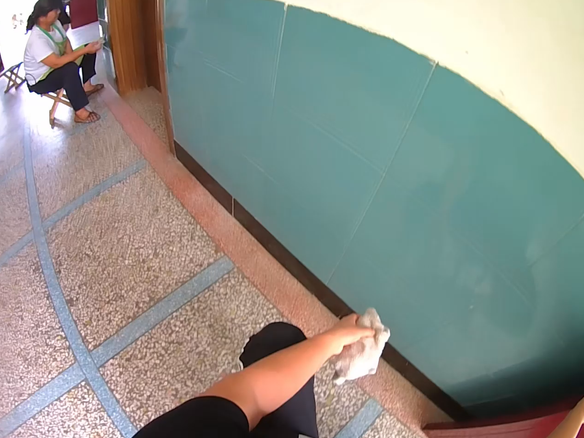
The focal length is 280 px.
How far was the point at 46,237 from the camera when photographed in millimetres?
967

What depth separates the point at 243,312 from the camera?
951 mm

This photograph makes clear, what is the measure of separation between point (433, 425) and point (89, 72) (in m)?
2.990

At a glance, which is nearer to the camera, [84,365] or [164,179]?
[84,365]

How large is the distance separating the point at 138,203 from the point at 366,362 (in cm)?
114.3

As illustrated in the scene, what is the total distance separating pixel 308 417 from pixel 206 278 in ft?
2.260

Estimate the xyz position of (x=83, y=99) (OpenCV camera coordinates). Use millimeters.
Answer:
(-1343, -788, 1342)

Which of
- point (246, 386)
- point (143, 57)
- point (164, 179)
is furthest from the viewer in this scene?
point (143, 57)

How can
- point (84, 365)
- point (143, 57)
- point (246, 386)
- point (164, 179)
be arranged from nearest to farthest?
point (246, 386) → point (84, 365) → point (164, 179) → point (143, 57)

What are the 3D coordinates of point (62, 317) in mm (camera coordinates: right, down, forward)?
(-903, 374, 786)

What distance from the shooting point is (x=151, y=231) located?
1087 millimetres

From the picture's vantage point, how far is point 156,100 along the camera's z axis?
169.9 cm

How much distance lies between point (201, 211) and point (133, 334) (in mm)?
587

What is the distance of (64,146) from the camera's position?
135.5 cm

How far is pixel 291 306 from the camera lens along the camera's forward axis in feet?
3.221

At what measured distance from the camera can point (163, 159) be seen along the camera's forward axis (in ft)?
4.397

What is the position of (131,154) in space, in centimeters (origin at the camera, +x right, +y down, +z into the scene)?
(-87.6, -35.9, 134.6)

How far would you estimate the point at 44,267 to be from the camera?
0.881 metres

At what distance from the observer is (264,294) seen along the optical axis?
39.31 inches

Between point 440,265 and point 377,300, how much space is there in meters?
0.238

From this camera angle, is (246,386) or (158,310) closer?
(246,386)

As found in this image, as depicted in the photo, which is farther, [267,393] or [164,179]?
[164,179]

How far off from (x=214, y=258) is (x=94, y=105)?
166.4 cm
